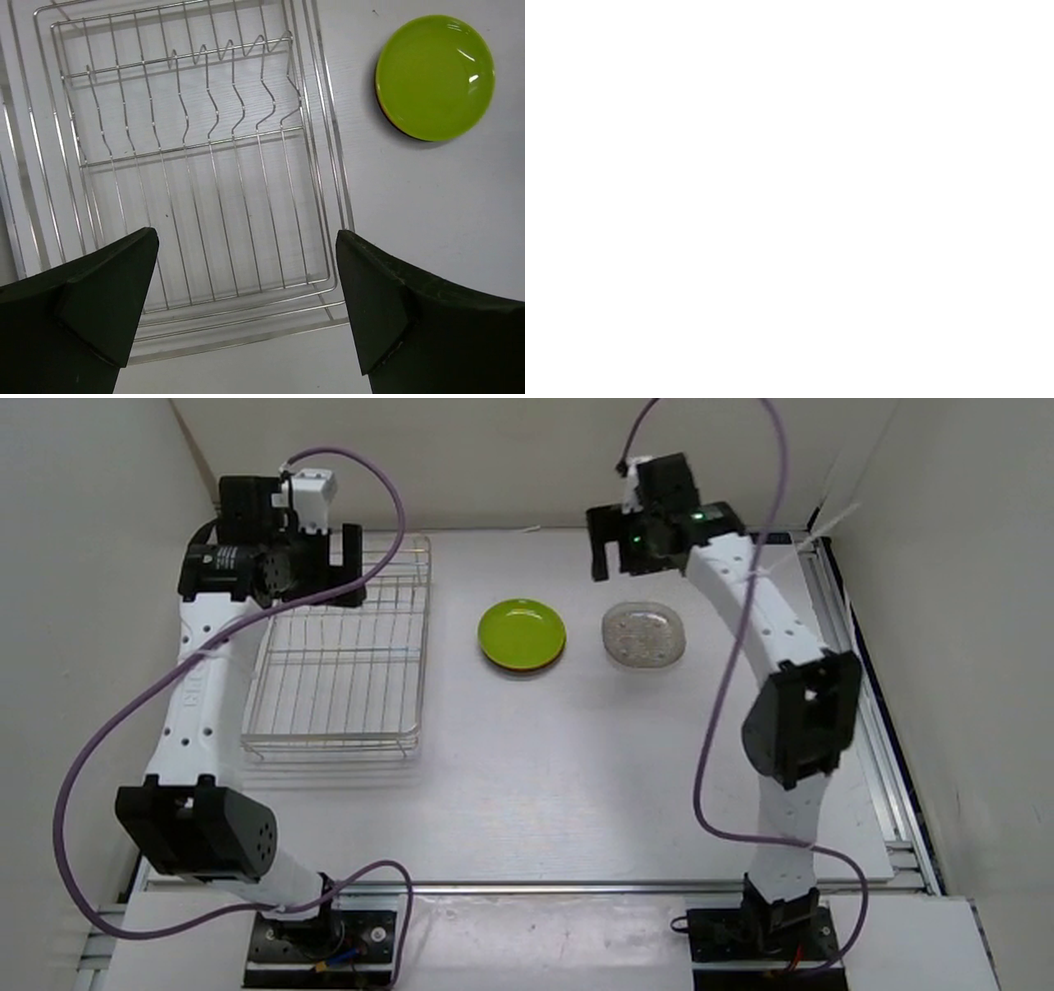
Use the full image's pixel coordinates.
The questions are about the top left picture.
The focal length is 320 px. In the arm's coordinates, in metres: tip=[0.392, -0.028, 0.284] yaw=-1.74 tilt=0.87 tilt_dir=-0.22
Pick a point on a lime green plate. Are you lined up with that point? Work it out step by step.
Lime green plate: at (434, 75)
Going straight down, the gripper lands at: (243, 208)
Gap right in the image ≈ 0.245 m
Gap up in the image ≈ 0.170 m
Image right, in the arm's axes = (cos(yaw), sin(yaw)) = (cos(-1.74), sin(-1.74)) = (-0.168, -0.986)
Image up, in the arm's axes = (-sin(yaw), cos(yaw)) = (0.986, -0.168)
Move = gap right * image right + gap up * image up = 0.245 * (-0.168, -0.986) + 0.170 * (0.986, -0.168) = (0.126, -0.270) m
New position = tip + move = (0.392, -0.028) + (0.126, -0.270) = (0.518, -0.298) m
Distance to move = sqrt(0.126^2 + (-0.270)^2) = 0.298 m
Lined up (within 0.02 m)? 0.298 >= 0.02, so no
